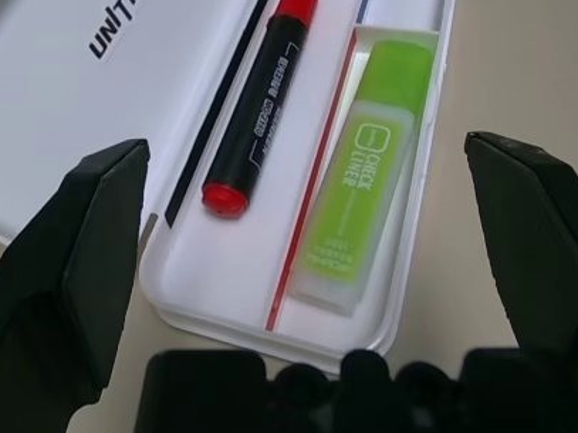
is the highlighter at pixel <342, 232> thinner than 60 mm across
yes

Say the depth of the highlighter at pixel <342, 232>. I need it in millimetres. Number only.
190

